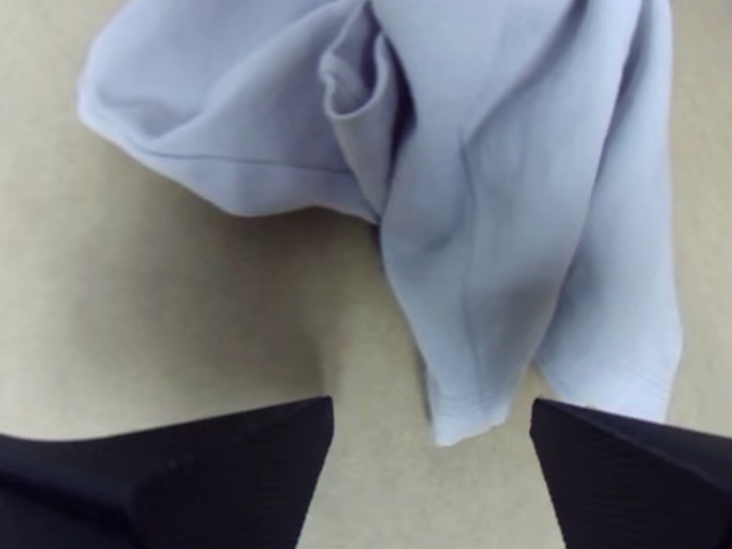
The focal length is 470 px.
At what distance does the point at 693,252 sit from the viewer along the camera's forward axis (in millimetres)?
188

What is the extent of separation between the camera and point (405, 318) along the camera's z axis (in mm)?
141

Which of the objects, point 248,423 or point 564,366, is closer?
point 248,423

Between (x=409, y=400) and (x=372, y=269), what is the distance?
0.134 feet

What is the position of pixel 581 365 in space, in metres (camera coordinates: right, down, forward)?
(0.069, 0.029, 0.136)

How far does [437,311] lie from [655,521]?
0.081 metres

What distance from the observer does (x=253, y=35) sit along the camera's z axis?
0.129m

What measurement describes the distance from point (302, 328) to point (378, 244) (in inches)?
1.40

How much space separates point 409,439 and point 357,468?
0.060 feet

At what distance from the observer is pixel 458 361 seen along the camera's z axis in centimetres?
12.3

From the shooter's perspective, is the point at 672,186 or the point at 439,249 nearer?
the point at 439,249

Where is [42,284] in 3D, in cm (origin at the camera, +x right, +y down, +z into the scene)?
(-9.7, 0.2, 11.4)

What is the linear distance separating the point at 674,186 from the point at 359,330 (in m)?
0.177

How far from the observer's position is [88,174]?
12.4cm

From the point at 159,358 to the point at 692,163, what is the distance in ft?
0.865

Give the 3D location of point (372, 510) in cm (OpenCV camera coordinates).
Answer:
(0.0, 6.9, 12.4)

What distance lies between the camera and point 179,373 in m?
0.120

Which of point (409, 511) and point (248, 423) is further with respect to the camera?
point (409, 511)

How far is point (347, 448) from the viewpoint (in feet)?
0.416

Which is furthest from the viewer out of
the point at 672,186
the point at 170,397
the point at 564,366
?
the point at 672,186

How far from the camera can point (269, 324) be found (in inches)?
5.11

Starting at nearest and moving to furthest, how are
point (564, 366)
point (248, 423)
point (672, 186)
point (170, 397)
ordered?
point (248, 423)
point (170, 397)
point (564, 366)
point (672, 186)

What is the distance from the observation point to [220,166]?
0.112m
